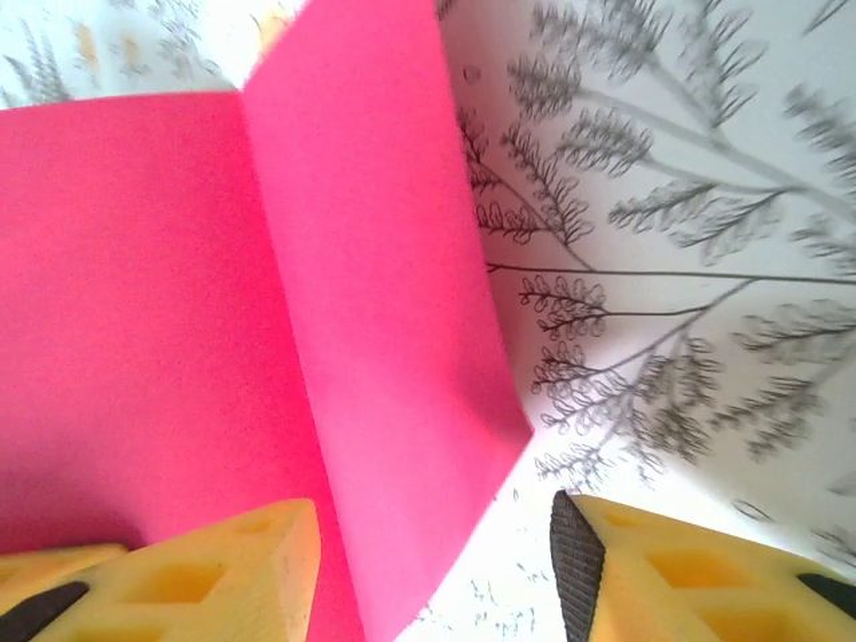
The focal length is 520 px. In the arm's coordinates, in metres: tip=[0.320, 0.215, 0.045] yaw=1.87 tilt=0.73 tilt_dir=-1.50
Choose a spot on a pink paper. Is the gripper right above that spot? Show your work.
Pink paper: at (379, 317)
Where the gripper would land: (538, 442)
Gap right in the picture ~ -0.043 m
Gap up in the picture ~ 0.023 m
Picture right, in the arm's axes = (cos(yaw), sin(yaw)) = (cos(1.87), sin(1.87)) = (-0.295, 0.956)
Picture up, in the arm's axes = (-sin(yaw), cos(yaw)) = (-0.956, -0.295)
Move = gap right * picture right + gap up * picture up = -0.043 * (-0.295, 0.956) + 0.023 * (-0.956, -0.295) = (-0.009, -0.048) m
Target = tip + move = (0.320, 0.215) + (-0.009, -0.048) = (0.311, 0.167) m
Distance to move = sqrt((-0.009)**2 + (-0.048)**2) = 0.049 m
Lined up (within 0.02 m)? 0.049 >= 0.02, so no
